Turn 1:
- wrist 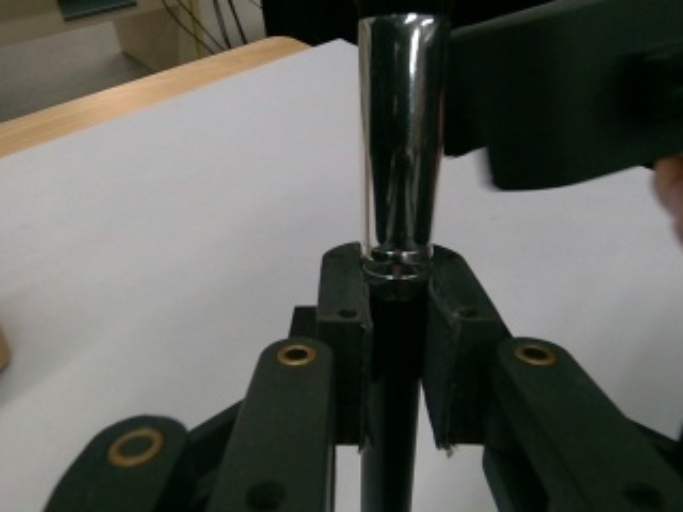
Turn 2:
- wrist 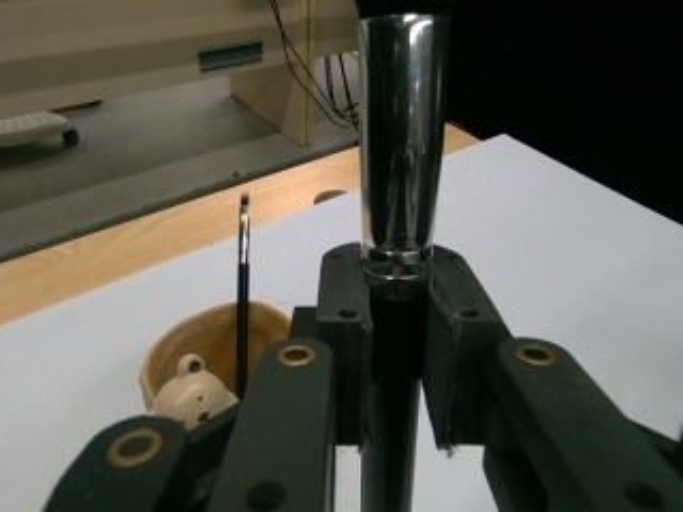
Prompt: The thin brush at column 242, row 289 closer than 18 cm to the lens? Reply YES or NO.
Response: NO

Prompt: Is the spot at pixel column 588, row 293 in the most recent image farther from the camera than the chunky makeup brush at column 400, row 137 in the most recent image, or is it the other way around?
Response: spot at pixel column 588, row 293 in the most recent image

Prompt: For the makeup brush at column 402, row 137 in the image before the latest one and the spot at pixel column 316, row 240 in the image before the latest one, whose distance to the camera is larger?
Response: spot at pixel column 316, row 240 in the image before the latest one

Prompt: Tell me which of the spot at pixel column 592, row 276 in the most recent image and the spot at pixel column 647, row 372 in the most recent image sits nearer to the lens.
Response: spot at pixel column 647, row 372 in the most recent image

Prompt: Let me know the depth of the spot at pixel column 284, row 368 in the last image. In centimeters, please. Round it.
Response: 7

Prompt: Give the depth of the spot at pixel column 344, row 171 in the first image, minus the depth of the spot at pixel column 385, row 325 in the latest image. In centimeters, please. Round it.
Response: 27

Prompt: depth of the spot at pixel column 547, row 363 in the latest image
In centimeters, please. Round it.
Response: 7

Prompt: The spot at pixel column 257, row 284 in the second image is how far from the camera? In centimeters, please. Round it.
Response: 36

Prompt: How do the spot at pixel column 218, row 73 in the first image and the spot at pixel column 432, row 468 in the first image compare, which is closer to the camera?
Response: spot at pixel column 432, row 468 in the first image

